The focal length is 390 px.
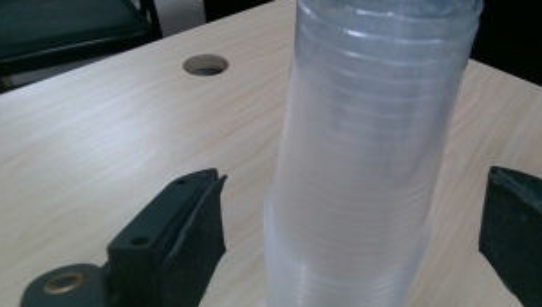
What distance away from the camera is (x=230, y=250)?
266 mm

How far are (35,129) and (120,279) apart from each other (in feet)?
1.127

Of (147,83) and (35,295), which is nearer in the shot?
(35,295)

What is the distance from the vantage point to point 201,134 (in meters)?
0.357

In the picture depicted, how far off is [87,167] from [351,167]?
0.267 m

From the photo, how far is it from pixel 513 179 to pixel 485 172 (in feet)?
0.888

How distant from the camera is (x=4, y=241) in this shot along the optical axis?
273 mm

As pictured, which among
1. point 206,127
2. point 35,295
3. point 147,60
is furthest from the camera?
point 147,60

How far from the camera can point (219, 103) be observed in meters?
0.393

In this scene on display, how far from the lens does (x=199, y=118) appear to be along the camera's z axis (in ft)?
1.232

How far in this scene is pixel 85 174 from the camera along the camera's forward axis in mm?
320

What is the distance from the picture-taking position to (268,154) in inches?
13.33

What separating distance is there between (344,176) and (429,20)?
51mm

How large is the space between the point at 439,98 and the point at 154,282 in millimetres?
86

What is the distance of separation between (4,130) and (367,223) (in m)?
0.348

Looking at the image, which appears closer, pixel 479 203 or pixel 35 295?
pixel 35 295

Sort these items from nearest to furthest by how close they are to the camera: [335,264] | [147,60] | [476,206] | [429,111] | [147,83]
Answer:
[429,111] → [335,264] → [476,206] → [147,83] → [147,60]

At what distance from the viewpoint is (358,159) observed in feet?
0.379

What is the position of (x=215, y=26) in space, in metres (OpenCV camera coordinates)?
(-0.070, -0.165, 0.526)

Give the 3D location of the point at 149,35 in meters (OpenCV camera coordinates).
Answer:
(-0.317, -0.310, 1.084)

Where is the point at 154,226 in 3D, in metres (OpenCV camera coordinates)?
(-0.021, 0.014, 0.075)

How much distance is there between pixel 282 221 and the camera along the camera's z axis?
5.92 inches

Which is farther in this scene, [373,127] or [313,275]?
[313,275]
